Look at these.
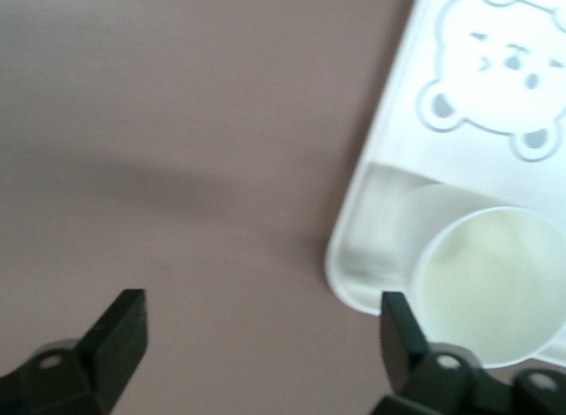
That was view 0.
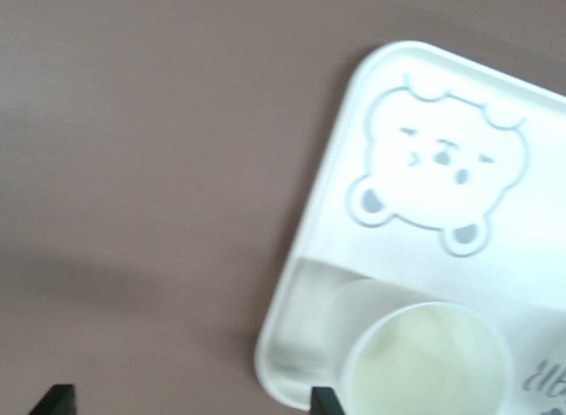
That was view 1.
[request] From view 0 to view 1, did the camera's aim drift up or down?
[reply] Up.
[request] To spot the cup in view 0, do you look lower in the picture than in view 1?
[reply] No.
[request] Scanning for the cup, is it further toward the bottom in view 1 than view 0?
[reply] Yes.
